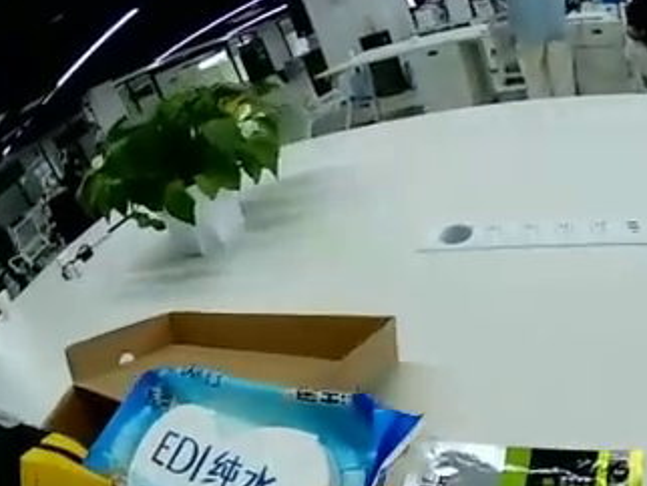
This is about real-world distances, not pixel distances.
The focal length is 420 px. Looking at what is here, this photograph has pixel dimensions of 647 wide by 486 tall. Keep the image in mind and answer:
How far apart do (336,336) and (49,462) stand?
0.853ft

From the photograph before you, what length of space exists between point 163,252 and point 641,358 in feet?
2.85

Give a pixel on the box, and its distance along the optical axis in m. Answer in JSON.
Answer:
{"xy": [232, 350], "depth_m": 0.434}

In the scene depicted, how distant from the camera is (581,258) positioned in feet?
1.21

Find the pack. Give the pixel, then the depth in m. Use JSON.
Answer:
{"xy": [213, 474], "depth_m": 0.139}

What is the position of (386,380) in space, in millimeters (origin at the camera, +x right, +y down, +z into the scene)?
(53, 115, 341)

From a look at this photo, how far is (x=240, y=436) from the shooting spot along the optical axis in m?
0.15

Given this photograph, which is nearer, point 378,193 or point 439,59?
point 378,193

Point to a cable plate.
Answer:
(543, 233)

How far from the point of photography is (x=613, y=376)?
247 mm

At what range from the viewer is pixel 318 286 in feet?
1.69

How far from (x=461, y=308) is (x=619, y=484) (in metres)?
0.22

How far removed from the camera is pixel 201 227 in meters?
0.73

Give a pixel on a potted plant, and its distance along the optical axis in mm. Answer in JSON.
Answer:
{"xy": [191, 153], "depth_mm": 648}

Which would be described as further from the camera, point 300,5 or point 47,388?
point 300,5

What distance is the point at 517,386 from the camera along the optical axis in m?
0.28

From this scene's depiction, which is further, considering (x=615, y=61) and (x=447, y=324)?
(x=615, y=61)

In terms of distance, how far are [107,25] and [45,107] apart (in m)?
1.65

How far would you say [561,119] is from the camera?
701 mm

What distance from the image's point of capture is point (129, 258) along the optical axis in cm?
96.7

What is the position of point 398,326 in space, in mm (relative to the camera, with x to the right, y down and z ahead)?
(71, 79, 393)
